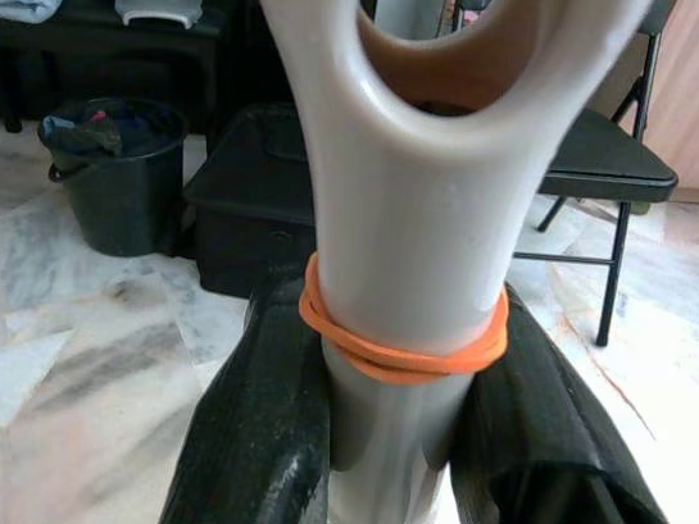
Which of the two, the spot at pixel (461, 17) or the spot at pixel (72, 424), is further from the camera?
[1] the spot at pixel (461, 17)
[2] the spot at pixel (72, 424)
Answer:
[1] the spot at pixel (461, 17)
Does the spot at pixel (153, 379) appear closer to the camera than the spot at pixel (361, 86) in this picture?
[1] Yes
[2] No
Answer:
[2] No
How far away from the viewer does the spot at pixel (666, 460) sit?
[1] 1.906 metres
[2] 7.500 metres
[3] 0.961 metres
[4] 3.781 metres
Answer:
[3] 0.961 metres
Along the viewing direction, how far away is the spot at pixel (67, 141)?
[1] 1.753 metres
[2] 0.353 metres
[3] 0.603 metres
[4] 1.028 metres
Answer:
[4] 1.028 metres
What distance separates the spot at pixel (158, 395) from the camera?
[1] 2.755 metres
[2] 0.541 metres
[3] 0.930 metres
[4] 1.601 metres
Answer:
[3] 0.930 metres
